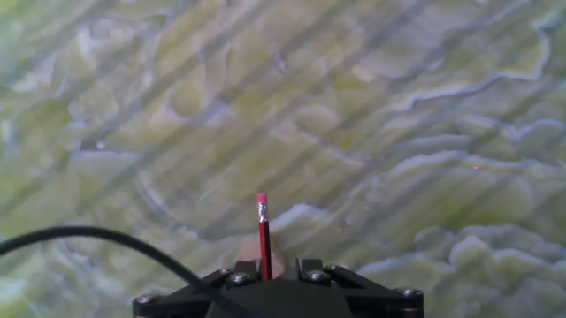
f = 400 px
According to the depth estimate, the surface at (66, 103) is 33.4 centimetres from the camera.
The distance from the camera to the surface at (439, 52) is 33.9 centimetres.
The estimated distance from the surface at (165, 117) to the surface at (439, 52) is 23.8 centimetres.
